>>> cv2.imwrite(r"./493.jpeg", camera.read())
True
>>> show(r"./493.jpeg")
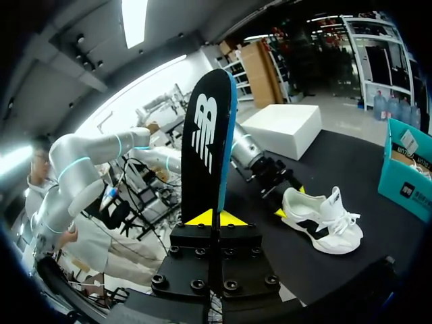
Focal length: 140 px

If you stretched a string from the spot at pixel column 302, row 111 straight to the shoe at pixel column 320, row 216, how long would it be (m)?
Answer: The 3D distance between the spot at pixel column 302, row 111 and the shoe at pixel column 320, row 216 comes to 0.54 m.
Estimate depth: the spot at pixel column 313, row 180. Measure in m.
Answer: The camera is separated from the spot at pixel column 313, row 180 by 0.45 m.
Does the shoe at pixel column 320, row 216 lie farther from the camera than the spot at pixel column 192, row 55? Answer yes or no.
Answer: No
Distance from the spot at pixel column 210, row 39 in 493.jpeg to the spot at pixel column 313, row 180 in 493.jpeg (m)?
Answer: Going straight from the spot at pixel column 313, row 180 in 493.jpeg to the spot at pixel column 210, row 39 in 493.jpeg covers 5.37 m.
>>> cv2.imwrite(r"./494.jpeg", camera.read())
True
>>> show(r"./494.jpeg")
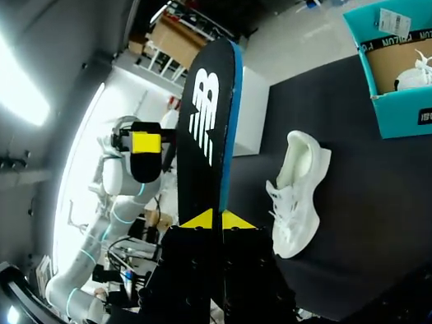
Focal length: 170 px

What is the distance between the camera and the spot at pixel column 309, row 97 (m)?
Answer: The spot at pixel column 309, row 97 sits 0.47 m from the camera.
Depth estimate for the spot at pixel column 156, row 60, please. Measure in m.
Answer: From where the picture was taken, the spot at pixel column 156, row 60 is about 4.22 m away.
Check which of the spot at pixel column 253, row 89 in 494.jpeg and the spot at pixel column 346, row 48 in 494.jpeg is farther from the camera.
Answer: Of the spot at pixel column 253, row 89 in 494.jpeg and the spot at pixel column 346, row 48 in 494.jpeg, the more remote from the camera is the spot at pixel column 346, row 48 in 494.jpeg.
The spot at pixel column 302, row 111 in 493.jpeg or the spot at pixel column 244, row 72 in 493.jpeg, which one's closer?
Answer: Of the spot at pixel column 244, row 72 in 493.jpeg and the spot at pixel column 302, row 111 in 493.jpeg, the one in front from the camera's view is the spot at pixel column 302, row 111 in 493.jpeg.
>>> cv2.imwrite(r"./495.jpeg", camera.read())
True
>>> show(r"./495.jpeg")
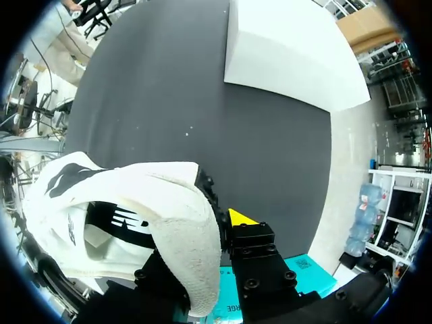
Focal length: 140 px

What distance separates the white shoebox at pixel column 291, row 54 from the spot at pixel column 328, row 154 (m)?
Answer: The real-world distance between the white shoebox at pixel column 291, row 54 and the spot at pixel column 328, row 154 is approximately 0.28 m.
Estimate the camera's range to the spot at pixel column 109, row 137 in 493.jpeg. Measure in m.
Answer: The scene depth at the spot at pixel column 109, row 137 in 493.jpeg is 0.40 m.
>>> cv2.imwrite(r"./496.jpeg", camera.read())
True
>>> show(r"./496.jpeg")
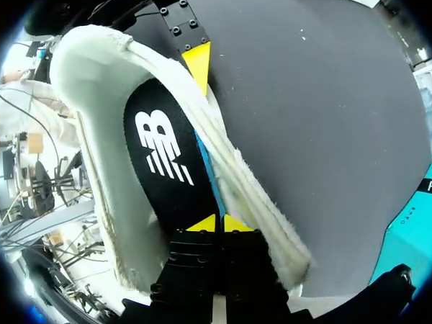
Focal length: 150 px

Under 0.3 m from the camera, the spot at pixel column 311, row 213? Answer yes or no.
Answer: Yes
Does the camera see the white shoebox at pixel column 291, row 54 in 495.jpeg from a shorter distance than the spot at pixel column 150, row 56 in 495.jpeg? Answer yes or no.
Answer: Yes
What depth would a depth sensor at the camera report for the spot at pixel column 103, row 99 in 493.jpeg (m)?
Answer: The camera sees the spot at pixel column 103, row 99 in 493.jpeg at a depth of 3.23 m.
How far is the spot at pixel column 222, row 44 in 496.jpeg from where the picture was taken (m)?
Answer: The spot at pixel column 222, row 44 in 496.jpeg appears at a camera distance of 0.12 m.
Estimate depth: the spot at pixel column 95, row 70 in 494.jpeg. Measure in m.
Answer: The distance between the camera and the spot at pixel column 95, row 70 in 494.jpeg comes out to 3.56 m.
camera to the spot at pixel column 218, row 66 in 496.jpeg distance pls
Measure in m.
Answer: The distance from the camera to the spot at pixel column 218, row 66 in 496.jpeg is 0.13 m.
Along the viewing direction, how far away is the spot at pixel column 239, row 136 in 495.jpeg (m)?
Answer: The camera sees the spot at pixel column 239, row 136 in 495.jpeg at a depth of 0.26 m.
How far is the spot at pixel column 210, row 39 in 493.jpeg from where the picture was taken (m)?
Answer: Looking through the camera, the spot at pixel column 210, row 39 in 493.jpeg is about 3.70 m away.
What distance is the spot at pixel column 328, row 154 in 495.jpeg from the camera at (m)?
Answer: The scene depth at the spot at pixel column 328, row 154 in 495.jpeg is 0.29 m.
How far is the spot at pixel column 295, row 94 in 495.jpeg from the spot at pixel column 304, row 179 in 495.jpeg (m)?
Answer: The spot at pixel column 304, row 179 in 495.jpeg lies at a distance from the spot at pixel column 295, row 94 in 495.jpeg of about 0.19 m.
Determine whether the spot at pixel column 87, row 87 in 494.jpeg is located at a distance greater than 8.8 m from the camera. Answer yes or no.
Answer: No
